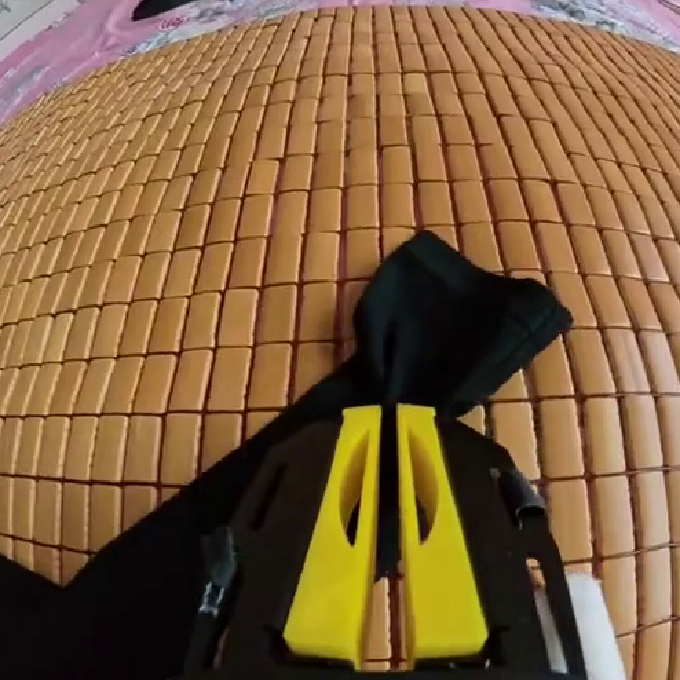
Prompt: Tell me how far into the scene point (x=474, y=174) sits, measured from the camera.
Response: It's 9.4 inches away.

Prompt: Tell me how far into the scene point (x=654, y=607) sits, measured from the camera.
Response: It's 4.3 inches away.

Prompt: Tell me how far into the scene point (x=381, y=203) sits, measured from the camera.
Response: It's 9.4 inches away.

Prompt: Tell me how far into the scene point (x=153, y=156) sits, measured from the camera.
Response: It's 12.0 inches away.

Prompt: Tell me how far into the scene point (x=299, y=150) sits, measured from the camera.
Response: It's 10.8 inches away.

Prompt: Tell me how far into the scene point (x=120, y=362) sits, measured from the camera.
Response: It's 8.4 inches away.

